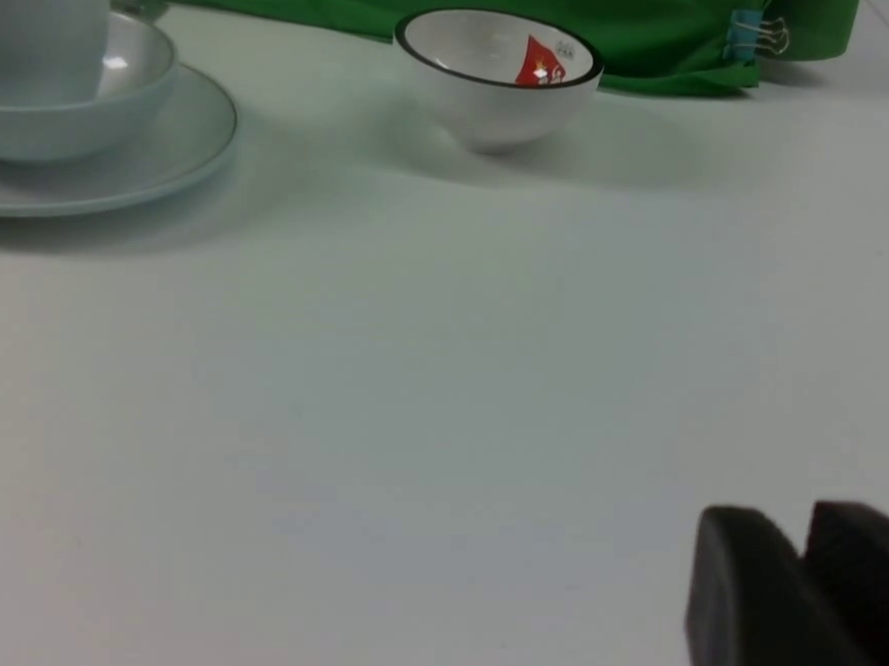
Quick check: the bowl at pixel (499, 103) wider than 20cm? Return JSON. Answer: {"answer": false}
What distance is the bowl at pixel (499, 103) from the camera at? Measure in cm. Return JSON. Answer: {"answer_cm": 46.1}
